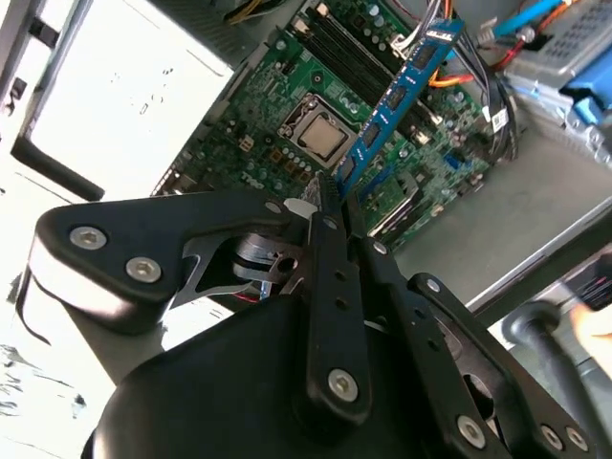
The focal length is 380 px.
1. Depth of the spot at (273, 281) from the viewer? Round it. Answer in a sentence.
It's about 0.12 m away.
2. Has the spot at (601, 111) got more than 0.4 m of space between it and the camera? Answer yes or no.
no
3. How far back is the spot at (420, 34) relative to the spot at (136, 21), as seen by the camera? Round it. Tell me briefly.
0.09 m behind.
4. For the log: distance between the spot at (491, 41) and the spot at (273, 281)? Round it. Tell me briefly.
Somewhere around 0.29 m.
